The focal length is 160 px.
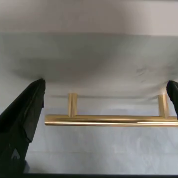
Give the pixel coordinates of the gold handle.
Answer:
(110, 119)

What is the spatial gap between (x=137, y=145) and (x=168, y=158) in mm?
128

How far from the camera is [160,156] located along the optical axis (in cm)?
60.9

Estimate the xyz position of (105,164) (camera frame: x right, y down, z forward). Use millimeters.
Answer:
(61, 280, 598)

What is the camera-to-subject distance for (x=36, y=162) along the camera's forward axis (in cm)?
59.9

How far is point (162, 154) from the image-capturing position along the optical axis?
611 mm

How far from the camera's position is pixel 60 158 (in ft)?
1.97

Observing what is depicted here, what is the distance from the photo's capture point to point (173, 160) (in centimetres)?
60.5

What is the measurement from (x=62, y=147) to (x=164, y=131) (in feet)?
1.30

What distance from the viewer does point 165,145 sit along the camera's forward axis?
622 millimetres

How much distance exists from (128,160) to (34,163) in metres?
0.35

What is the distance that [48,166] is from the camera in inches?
23.35

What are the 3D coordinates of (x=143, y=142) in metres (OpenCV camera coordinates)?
(0.210, 0.206, 0.622)

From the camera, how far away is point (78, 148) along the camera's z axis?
611 millimetres

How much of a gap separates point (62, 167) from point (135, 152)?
274mm
